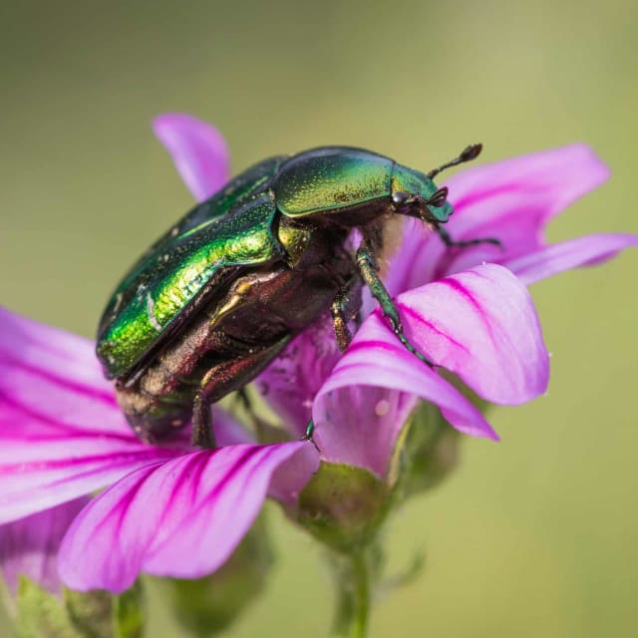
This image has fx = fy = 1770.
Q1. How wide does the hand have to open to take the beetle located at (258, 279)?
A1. 0.011 m

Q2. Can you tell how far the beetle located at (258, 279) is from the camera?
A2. 0.073 m

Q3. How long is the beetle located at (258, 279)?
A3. 0.018 m

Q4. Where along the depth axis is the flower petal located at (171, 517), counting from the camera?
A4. 0.068 m

